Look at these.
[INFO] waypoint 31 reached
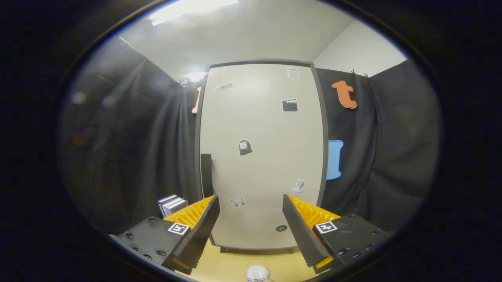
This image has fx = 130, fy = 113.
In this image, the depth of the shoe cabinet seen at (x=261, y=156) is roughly 33.7cm.
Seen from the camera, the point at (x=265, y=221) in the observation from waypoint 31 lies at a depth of 32.9cm.
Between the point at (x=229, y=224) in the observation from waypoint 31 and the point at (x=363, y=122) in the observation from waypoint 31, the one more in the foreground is the point at (x=229, y=224) in the observation from waypoint 31.
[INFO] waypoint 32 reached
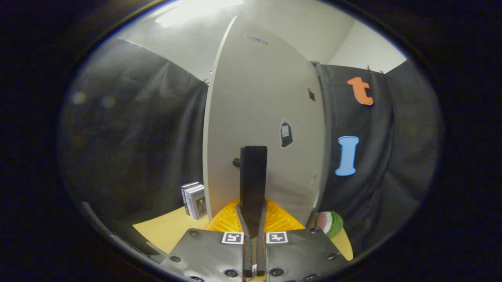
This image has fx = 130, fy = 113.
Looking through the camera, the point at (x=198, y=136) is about 105.2cm away.
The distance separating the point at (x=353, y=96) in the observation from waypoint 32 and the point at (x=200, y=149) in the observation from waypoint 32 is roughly 134.3cm.
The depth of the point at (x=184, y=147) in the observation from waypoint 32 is 93.1cm.
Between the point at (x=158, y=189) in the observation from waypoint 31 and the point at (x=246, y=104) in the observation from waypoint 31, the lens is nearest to the point at (x=246, y=104) in the observation from waypoint 31.
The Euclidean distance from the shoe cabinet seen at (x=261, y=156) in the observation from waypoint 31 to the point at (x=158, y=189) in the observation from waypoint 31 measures 88.6cm.
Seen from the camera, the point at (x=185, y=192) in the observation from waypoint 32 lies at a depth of 63.8cm.
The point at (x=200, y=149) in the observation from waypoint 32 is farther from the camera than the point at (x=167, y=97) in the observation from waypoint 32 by 36.0cm.
